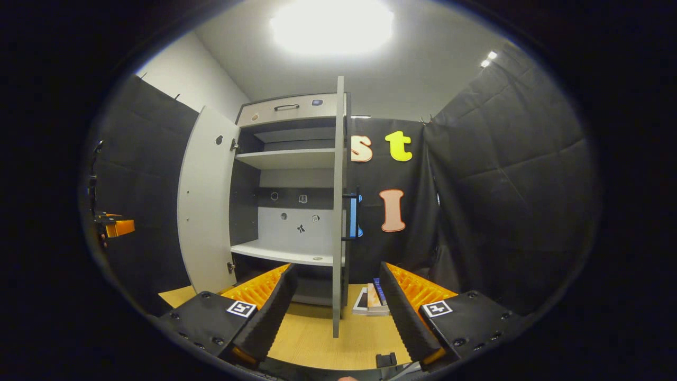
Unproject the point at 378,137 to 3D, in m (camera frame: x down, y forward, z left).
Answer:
(-0.497, 1.214, -0.298)

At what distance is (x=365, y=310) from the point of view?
55.5cm

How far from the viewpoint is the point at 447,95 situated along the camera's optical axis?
3.719 feet

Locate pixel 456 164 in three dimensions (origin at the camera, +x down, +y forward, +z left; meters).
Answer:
(-0.185, 0.761, -0.643)

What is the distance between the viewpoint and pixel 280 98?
636mm

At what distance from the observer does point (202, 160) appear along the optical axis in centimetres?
44.9

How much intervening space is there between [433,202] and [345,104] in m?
0.891

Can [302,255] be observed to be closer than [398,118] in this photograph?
Yes

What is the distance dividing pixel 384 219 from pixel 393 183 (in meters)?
0.286

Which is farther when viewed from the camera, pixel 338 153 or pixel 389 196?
pixel 389 196

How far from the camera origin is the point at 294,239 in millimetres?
809

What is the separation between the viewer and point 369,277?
3.467 ft

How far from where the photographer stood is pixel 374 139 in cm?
121.4

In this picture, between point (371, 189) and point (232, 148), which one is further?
point (371, 189)

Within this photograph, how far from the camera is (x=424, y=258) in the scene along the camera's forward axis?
998 mm

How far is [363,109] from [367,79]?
14.76 inches

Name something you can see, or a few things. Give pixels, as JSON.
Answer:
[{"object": "table", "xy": [312, 338]}]

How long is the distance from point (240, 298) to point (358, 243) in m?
1.080
